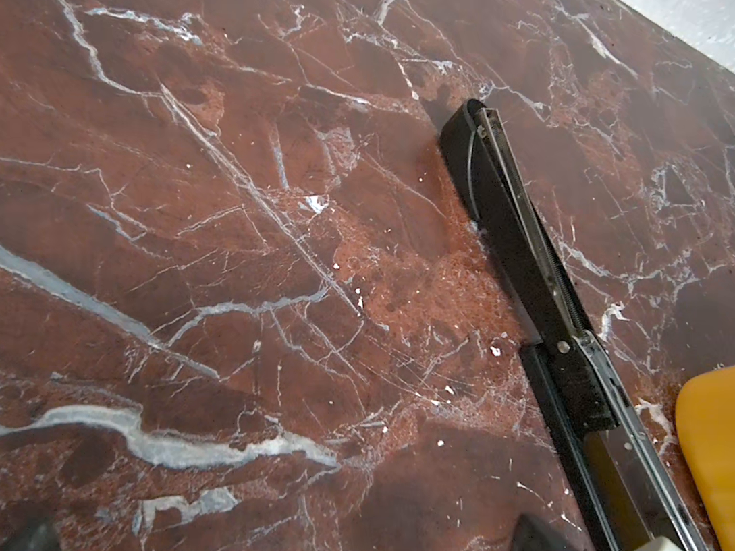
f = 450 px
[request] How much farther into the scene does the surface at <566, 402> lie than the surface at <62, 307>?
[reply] The depth of the surface at <566, 402> minus the depth of the surface at <62, 307> comes out to 114 millimetres.
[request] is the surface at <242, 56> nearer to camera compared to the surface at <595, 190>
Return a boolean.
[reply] True
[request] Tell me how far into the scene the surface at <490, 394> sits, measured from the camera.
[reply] The range from the camera to the surface at <490, 394> is 251 millimetres.
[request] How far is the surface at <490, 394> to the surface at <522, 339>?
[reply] Taking depth into account, the surface at <490, 394> and the surface at <522, 339> are 44 millimetres apart.
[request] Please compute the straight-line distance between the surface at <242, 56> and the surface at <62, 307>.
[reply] The surface at <62, 307> lies at a distance from the surface at <242, 56> of about 158 millimetres.
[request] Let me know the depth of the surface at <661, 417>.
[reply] The surface at <661, 417> sits 324 millimetres from the camera.
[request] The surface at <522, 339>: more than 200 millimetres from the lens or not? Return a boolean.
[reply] True
